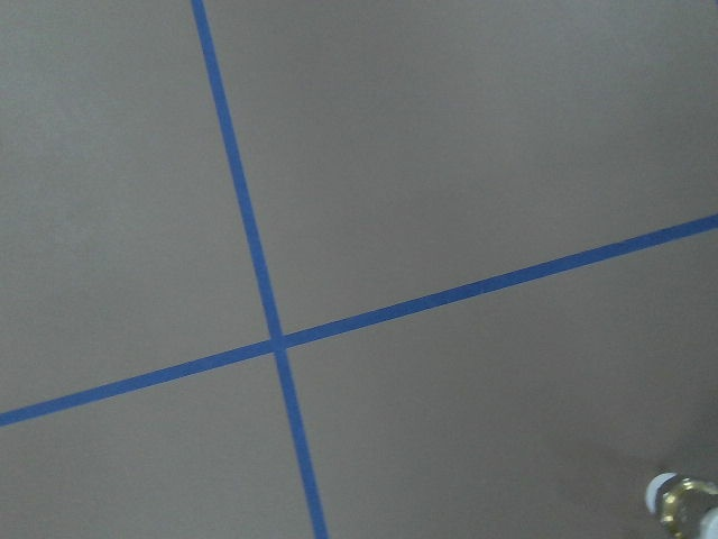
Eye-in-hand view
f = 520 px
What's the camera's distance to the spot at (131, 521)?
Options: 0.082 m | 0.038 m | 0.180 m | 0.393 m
0.393 m
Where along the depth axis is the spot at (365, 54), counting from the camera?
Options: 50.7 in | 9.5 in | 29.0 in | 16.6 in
16.6 in
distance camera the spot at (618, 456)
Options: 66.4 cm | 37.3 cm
37.3 cm
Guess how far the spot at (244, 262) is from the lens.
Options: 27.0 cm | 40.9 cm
40.9 cm
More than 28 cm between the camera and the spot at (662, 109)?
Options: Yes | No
Yes
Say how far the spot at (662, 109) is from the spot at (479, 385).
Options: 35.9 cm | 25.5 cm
25.5 cm
